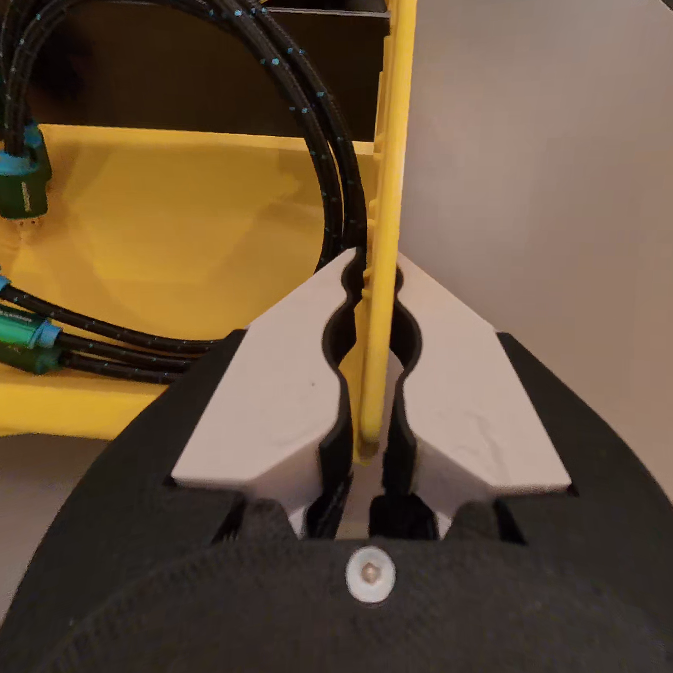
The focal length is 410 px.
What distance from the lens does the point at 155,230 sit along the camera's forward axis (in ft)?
0.690

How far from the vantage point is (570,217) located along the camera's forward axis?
0.192 metres

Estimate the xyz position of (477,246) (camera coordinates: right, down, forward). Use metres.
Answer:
(0.072, -0.047, 0.196)

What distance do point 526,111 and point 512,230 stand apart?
0.070 metres

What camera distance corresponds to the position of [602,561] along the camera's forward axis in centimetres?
5.5

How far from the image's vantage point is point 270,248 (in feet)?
0.662

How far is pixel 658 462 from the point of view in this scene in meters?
0.175

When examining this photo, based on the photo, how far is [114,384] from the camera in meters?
0.165

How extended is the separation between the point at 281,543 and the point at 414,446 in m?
0.026

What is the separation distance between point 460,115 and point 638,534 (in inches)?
8.34

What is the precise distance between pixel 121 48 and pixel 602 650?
22.2 cm

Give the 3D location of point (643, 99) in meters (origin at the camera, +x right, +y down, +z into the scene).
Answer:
(0.166, -0.128, 0.193)

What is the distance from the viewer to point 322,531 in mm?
182

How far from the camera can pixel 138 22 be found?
0.148m

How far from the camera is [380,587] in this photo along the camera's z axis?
0.055m

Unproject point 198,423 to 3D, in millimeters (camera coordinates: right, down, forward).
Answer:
(-24, 15, 77)
